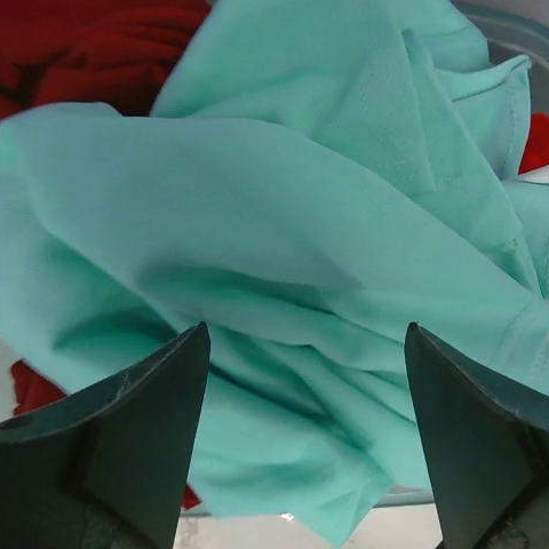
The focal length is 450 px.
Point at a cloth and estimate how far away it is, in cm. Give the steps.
Position in the image: (307, 203)
Edges: (67, 390), (486, 159)
Size in pixels = √((486 - 67)² + (390 - 159)²) = 478 px
Actual size ≈ 18.2 cm
Depth = focal length × actual size / size in pixels = 450 × 18.2 / 478 = 17.1 cm
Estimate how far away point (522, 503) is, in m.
0.068
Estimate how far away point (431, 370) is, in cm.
11.9
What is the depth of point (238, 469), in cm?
17.9
